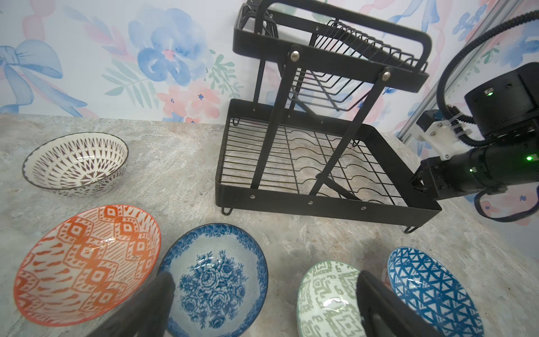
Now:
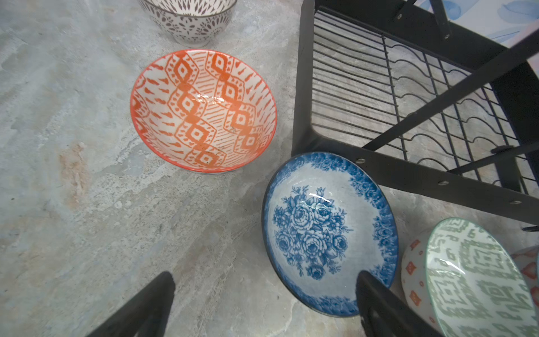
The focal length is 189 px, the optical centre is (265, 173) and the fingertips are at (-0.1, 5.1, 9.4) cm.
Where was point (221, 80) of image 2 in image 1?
[116, 222]
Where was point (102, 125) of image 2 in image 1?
out of view
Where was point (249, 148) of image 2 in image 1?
[147, 270]
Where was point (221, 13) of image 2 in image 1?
[112, 174]
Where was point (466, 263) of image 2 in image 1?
[350, 292]
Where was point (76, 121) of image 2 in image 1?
out of view
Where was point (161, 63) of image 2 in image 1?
[52, 234]
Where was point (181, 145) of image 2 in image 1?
[79, 294]
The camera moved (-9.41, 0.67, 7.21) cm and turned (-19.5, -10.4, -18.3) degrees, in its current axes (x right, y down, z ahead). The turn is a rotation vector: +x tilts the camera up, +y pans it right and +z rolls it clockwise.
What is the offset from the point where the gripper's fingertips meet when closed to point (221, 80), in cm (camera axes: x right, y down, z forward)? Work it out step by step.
In image 1: (116, 222)
Lens distortion: small
Without the rotation = (116, 222) rotated by (19.5, 10.4, 18.3) degrees = (167, 117)
Parallax in x = 167 - 221 = -54 px
Pixels from centre = 167 - 265 = -98 px
Depth = (focal length * move right - pixels from centre * move ahead) / parallax = (189 * (-9.41) - (-98) * 7.21) / (-54) = (-1778.49 - (-706.58)) / (-54) = -1071.91 / (-54) = 19.9 cm
Right of the camera ≈ -4.6 cm
Down from the camera ≈ -9.1 cm
Offset = (right, down, depth) - fingertips = (-4.6, -9.1, 19.9) - (-0.1, 5.1, 9.4) = (-4.5, -14.2, 10.5) cm
Would closing now pinch that exact spot? no
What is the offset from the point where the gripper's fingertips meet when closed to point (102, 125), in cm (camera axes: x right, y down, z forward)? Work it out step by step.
In image 1: out of view, so can't triangulate
Depth ≈ 18.7 cm
Right of the camera ≈ -16.2 cm
Down from the camera ≈ -4.4 cm
Offset = (right, down, depth) - fingertips = (-16.2, -4.4, 18.7) - (-0.1, 5.1, 9.4) = (-16.1, -9.5, 9.3) cm
Would closing now pinch that exact spot? no
